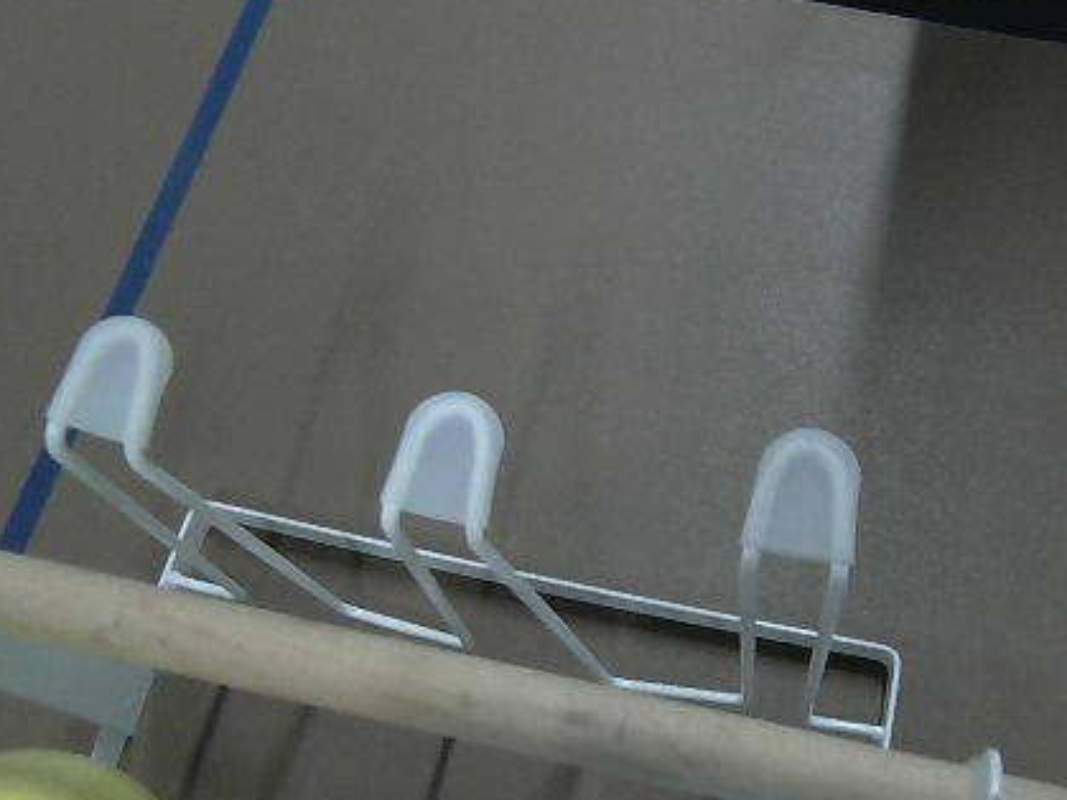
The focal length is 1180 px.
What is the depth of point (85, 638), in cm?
19.3
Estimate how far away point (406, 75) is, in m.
0.445
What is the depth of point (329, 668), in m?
0.188
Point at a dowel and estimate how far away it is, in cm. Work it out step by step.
Pixel: (502, 701)
Endpoints: (404, 727), (422, 645)
Size in pixels = √((422 - 404)² + (727 - 645)²) = 84 px
Physical size ≈ 1.3 cm
Distance = focal length × physical size / size in pixels = 1180 × 1.3 / 84 = 18.3 cm
